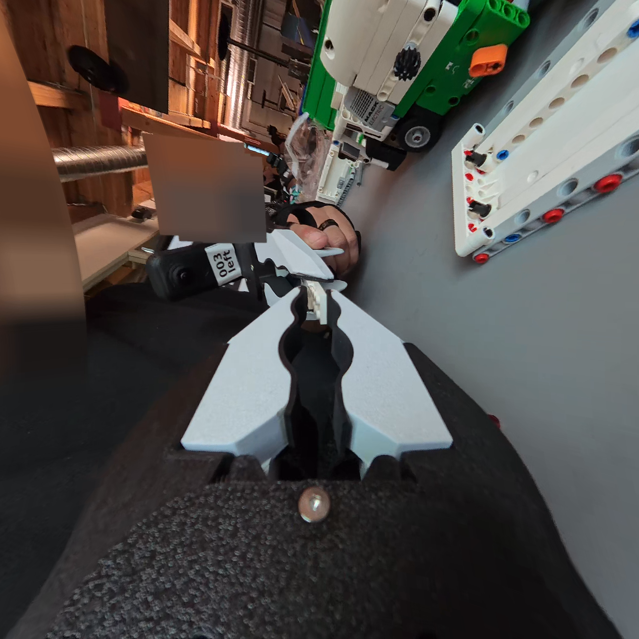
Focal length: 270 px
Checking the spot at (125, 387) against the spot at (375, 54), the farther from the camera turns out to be the spot at (125, 387).
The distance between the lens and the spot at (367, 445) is 68 mm.
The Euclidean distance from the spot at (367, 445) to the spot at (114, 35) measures 4676 mm.
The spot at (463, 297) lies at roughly 141 mm from the camera.
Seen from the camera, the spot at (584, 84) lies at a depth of 101 mm.
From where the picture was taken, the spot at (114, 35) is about 2854 mm away.
